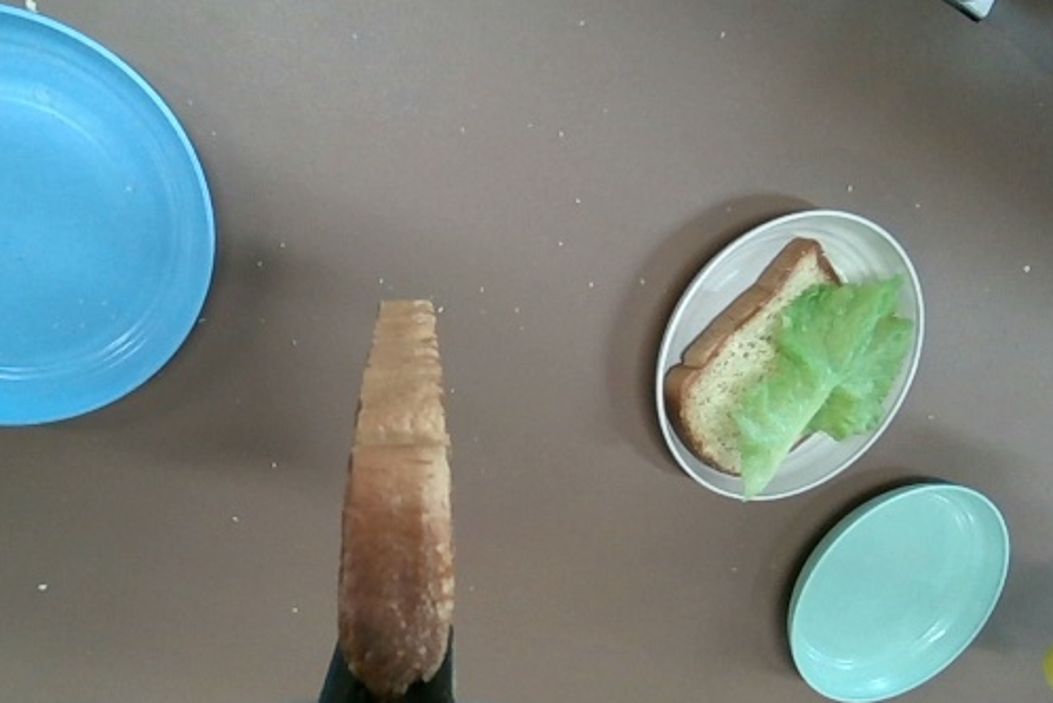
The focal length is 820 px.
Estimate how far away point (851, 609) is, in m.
0.64
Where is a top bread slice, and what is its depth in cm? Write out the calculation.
Position in the image: (726, 359)
Opposite edges: (690, 448), (800, 238)
Size in the image = √((800 - 690)² + (448 - 238)²) = 237 px
Real size ≈ 14.7 cm
Distance = focal length · real size / size in the image = 820 · 14.7 / 237 = 50.9 cm
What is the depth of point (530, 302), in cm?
48.8
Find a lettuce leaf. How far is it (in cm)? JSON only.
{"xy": [845, 340], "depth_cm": 50.0}
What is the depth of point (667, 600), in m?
0.60
